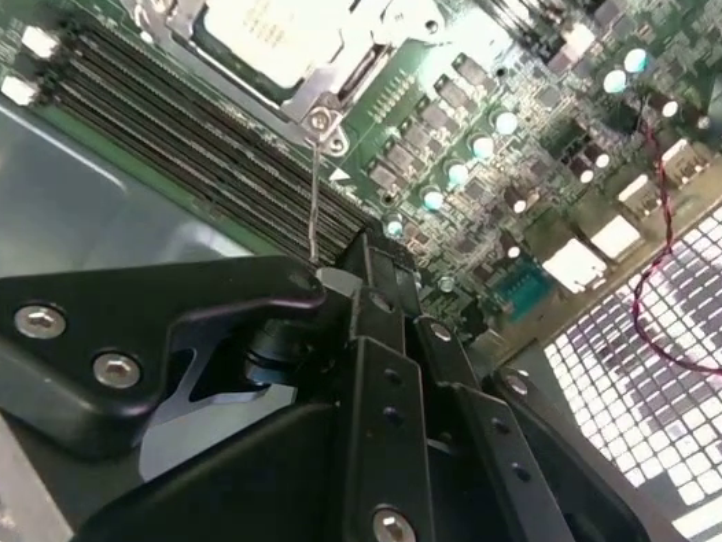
Out of the thin metal lever located at (315, 195) and the spot at (464, 485), closest to the camera is the spot at (464, 485).
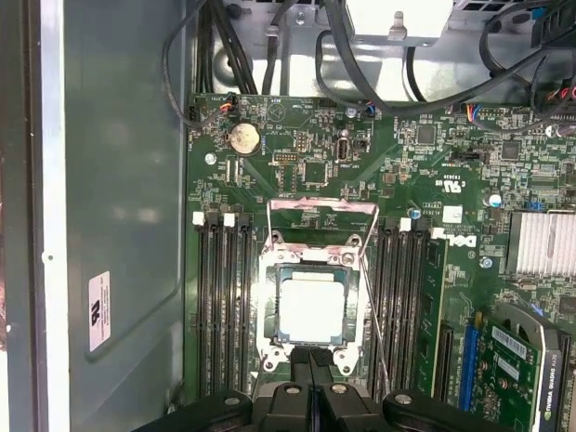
Out of the spot at (114, 263) and the cpu located at (310, 310), closest to the camera is the spot at (114, 263).
